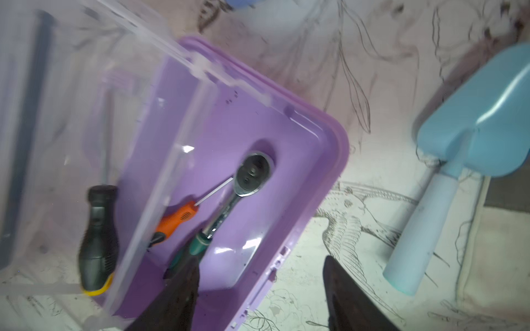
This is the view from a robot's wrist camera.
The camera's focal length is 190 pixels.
gap fingertips the orange grip	18 cm
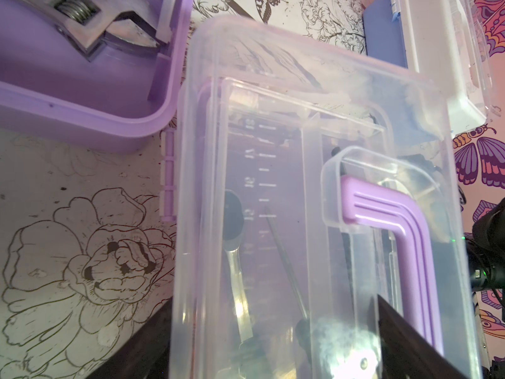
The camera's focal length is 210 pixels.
gap fingertips the lilac handle at <374, 206>	6 cm
